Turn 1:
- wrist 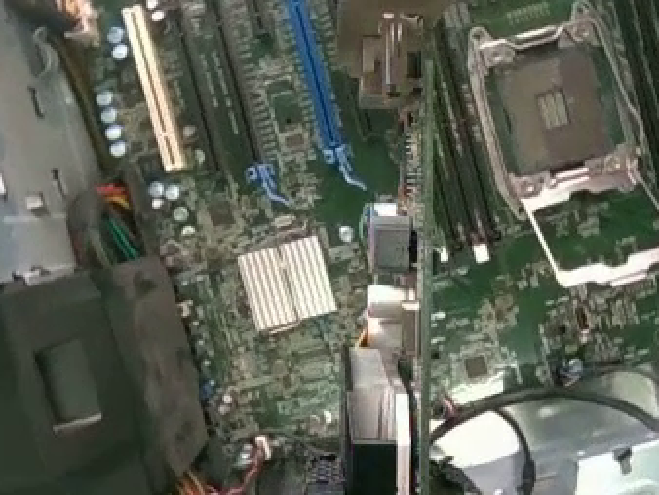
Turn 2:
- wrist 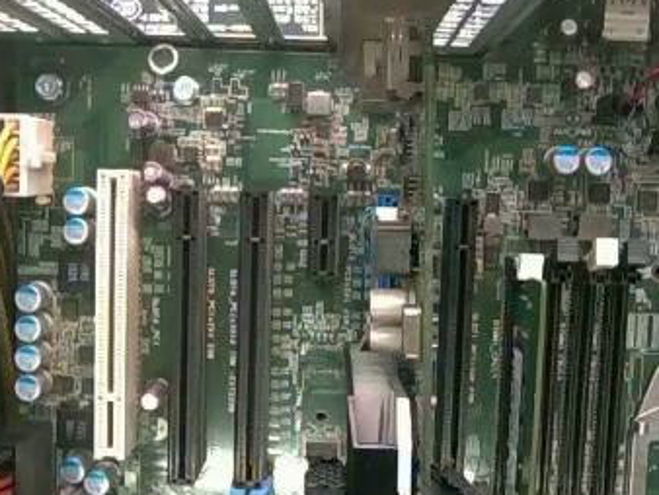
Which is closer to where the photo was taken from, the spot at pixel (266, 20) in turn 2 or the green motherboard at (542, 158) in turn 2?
The spot at pixel (266, 20) in turn 2.
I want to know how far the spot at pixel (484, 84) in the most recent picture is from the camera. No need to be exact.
0.23 metres.
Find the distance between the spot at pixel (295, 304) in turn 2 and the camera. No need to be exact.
0.24 metres.
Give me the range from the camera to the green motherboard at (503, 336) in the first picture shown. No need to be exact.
0.41 metres.
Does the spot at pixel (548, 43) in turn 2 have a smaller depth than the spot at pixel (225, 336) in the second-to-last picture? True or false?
True.
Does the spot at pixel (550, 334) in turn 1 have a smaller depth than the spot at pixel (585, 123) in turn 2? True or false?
False.
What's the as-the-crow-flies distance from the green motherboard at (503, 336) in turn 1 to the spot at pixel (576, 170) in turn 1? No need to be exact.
0.09 metres.
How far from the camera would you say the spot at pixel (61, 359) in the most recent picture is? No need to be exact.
0.24 metres.
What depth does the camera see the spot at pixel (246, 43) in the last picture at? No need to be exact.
0.23 metres.
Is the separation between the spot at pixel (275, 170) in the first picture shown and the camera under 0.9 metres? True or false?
True.
